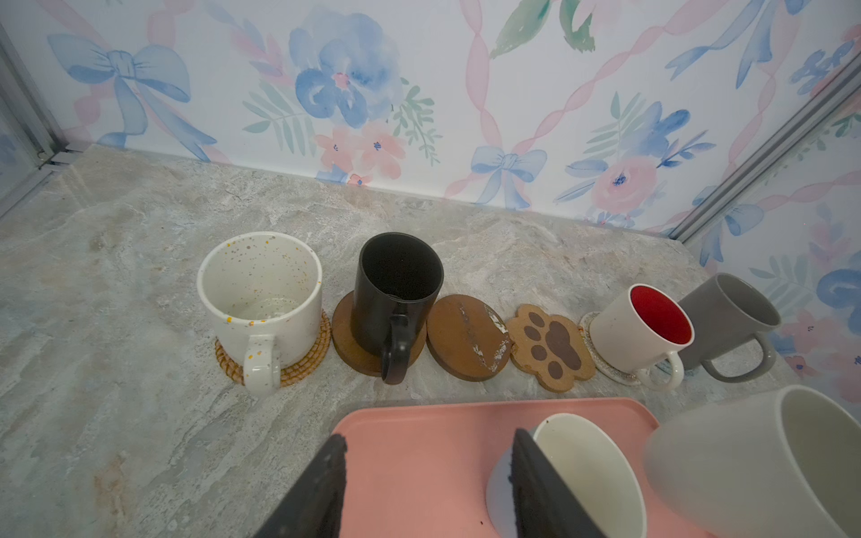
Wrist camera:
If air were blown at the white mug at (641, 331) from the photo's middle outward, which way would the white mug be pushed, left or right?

right

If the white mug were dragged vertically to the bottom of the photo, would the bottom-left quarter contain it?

no

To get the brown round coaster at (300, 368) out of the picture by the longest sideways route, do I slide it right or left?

right

